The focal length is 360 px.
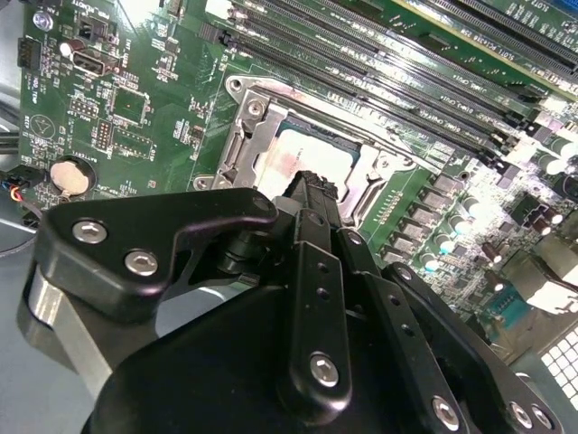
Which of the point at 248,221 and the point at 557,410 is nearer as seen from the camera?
the point at 248,221

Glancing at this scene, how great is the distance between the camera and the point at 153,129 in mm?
180

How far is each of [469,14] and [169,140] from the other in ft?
0.48

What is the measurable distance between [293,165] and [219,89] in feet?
0.17

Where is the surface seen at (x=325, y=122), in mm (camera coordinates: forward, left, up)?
(172, -18, 45)

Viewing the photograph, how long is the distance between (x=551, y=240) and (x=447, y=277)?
5.9cm

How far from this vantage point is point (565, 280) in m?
0.19

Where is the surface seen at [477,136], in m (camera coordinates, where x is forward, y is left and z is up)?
(0.173, -0.093, 0.039)

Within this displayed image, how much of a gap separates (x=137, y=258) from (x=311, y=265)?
0.134ft

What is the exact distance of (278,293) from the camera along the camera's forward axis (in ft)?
0.28

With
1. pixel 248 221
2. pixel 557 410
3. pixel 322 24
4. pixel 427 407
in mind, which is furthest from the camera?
pixel 557 410

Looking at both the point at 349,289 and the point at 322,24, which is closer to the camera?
the point at 349,289

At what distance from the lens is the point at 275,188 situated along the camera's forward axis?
0.19m

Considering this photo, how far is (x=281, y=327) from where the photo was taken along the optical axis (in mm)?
75

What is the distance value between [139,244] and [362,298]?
0.06 m

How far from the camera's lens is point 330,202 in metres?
0.14

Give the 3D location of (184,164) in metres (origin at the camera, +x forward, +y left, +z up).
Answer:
(0.189, 0.054, 0.027)

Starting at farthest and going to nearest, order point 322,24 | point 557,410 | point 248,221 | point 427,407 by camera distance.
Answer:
point 557,410 → point 322,24 → point 248,221 → point 427,407

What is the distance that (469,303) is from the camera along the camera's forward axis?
0.23 metres

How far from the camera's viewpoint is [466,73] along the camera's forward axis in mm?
161

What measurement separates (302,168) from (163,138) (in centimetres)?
7.3

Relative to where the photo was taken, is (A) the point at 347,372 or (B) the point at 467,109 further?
(B) the point at 467,109

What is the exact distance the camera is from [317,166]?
7.05 inches
